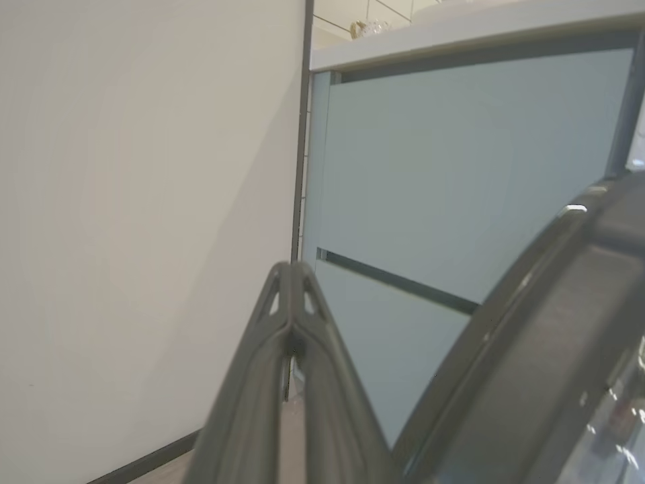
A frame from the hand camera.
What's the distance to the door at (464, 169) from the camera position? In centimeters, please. 52.6cm
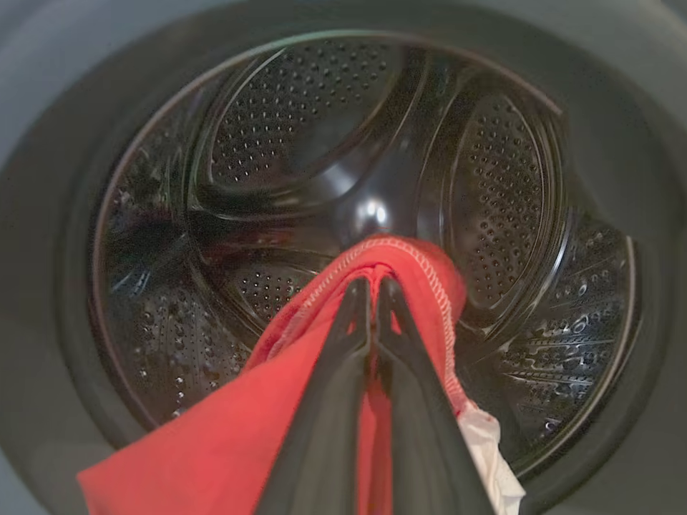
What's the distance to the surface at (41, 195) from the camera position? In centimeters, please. 13.7cm
